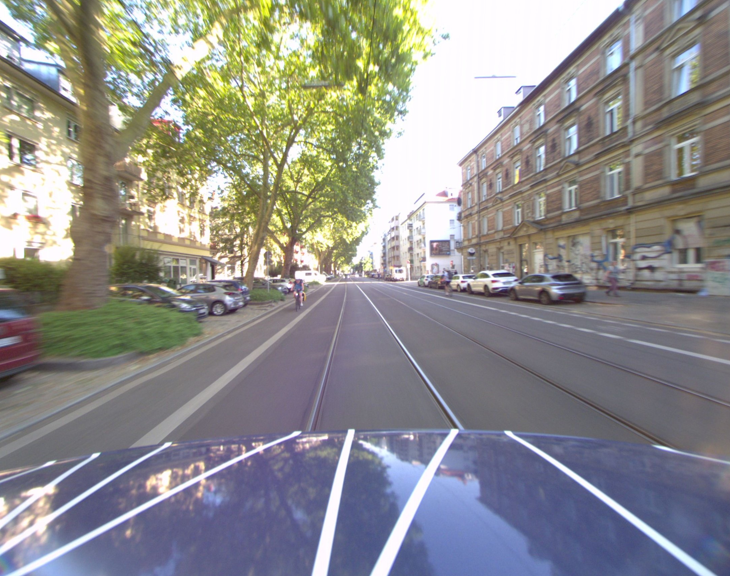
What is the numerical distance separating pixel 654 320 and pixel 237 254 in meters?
51.6

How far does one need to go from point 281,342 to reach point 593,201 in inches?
810

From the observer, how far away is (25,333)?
15.1 ft

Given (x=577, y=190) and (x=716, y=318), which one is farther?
(x=577, y=190)

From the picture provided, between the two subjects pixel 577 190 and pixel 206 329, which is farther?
pixel 577 190

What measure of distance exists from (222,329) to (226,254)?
147 ft

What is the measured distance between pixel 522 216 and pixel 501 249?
493 centimetres

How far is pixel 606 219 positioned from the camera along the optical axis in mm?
18137

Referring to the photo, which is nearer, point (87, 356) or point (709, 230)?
point (87, 356)

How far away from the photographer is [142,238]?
79.9 ft

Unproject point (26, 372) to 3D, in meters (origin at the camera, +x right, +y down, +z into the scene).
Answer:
(-5.31, 1.31, 4.57)

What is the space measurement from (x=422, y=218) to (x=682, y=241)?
4719cm

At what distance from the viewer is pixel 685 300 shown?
12991mm

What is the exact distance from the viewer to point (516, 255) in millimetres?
27668

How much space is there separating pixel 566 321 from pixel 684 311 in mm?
3996

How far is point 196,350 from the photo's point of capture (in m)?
7.68

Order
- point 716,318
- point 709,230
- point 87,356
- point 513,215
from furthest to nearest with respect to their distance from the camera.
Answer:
point 513,215 > point 709,230 > point 716,318 > point 87,356

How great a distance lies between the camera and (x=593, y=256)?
1929 cm

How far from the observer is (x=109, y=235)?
7.25 meters

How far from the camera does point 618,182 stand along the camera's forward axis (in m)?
17.7

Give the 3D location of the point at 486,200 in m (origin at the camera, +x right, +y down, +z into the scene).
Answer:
(12.65, -9.30, 32.47)

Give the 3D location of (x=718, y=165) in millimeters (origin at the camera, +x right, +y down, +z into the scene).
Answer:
(14043, -4913, 12695)

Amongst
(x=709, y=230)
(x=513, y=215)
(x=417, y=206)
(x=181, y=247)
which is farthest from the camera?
(x=417, y=206)
